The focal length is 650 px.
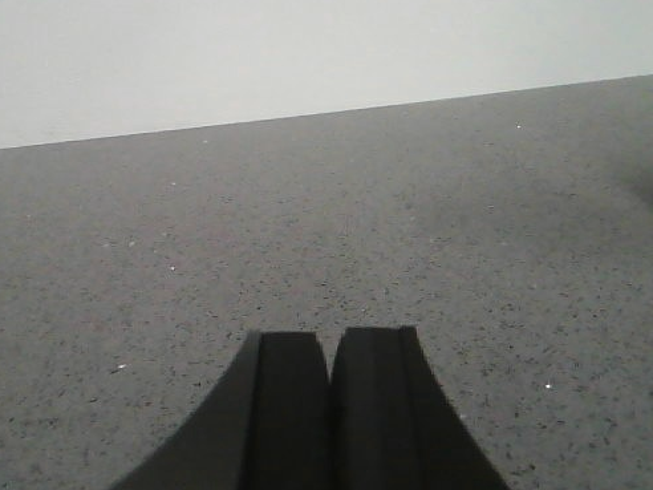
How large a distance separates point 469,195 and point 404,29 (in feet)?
0.862

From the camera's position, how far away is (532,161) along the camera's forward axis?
496mm

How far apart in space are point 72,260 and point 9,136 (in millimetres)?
313

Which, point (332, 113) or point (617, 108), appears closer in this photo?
point (617, 108)

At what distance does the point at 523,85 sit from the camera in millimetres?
674

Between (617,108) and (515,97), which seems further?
(515,97)

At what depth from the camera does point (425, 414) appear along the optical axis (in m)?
0.090

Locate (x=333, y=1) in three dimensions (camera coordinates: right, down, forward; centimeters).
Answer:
(0.7, -23.5, 62.4)

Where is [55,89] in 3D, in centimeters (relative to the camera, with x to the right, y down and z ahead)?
(-26.6, -15.3, 64.3)

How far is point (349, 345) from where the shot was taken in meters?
0.104

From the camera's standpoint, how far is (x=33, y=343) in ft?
1.108

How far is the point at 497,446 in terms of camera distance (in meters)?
0.247

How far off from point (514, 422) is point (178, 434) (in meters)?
0.200

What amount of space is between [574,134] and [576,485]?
37.5 centimetres

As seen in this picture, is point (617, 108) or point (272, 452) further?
point (617, 108)

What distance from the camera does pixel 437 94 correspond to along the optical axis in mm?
672

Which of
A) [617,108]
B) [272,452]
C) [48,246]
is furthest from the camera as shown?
[617,108]

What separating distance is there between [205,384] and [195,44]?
431 millimetres

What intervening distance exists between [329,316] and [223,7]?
0.402m

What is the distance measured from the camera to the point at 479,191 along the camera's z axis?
45.2cm

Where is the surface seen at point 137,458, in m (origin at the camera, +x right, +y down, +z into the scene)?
(-0.073, 0.082, 0.260)

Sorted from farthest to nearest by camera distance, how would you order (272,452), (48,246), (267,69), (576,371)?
(267,69), (48,246), (576,371), (272,452)

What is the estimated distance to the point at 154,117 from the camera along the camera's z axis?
0.662 metres
